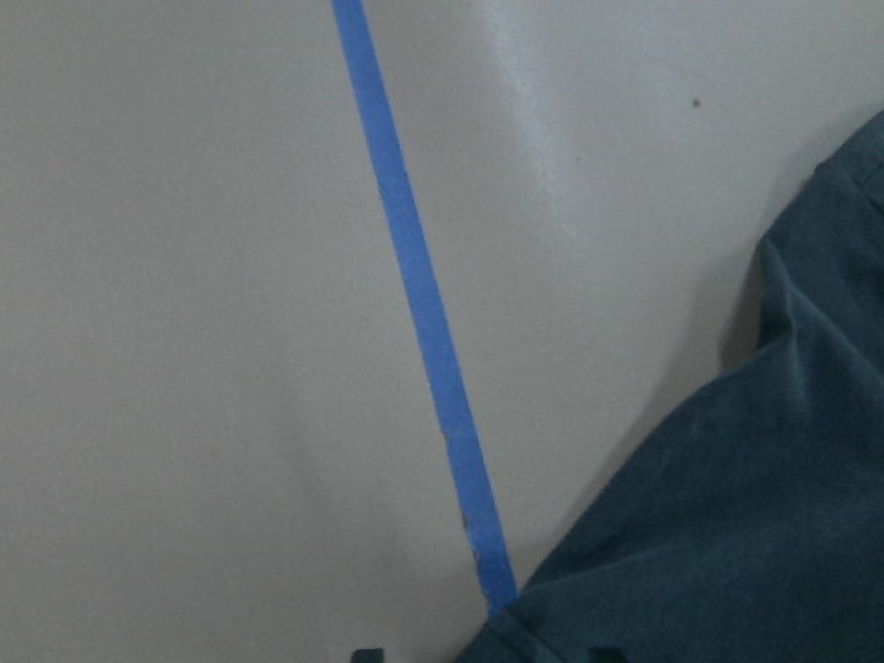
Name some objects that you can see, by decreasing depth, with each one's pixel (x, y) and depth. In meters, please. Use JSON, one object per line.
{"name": "dark blue cloth", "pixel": [747, 525], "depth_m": 0.192}
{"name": "blue tape strip", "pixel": [484, 529], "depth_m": 0.180}

